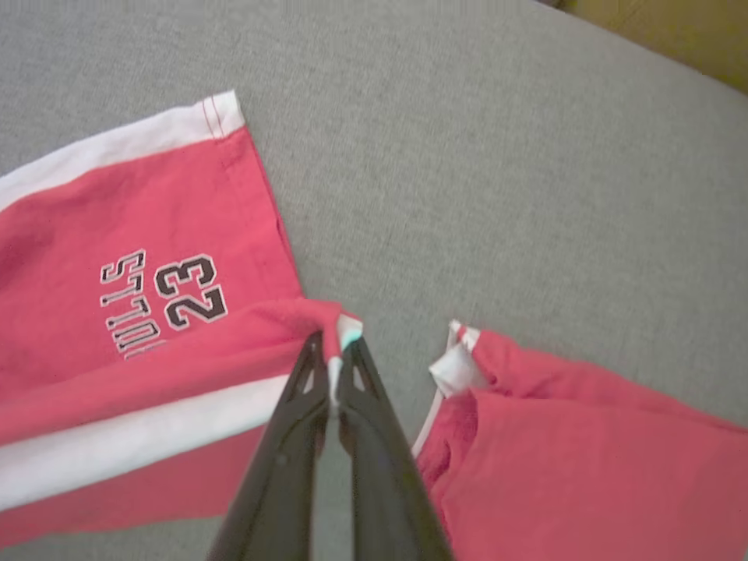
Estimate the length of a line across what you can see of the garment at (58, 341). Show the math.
True size ~ 19.8 cm
Endpoints: (2, 178), (123, 526)
Size in the image = sqrt((123 - 2)**2 + (526 - 178)**2) = 368 px
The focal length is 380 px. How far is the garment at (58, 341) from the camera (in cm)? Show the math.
Distance from the camera = focal length * true size / size in the image = 380 * 19.8 / 368 = 20.4 cm
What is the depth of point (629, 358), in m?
0.21
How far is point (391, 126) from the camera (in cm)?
21.4
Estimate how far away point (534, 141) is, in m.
0.22
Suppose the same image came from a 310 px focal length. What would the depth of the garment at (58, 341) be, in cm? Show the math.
Distance from the camera = focal length * true size / size in the image = 310 * 19.8 / 368 = 16.7 cm
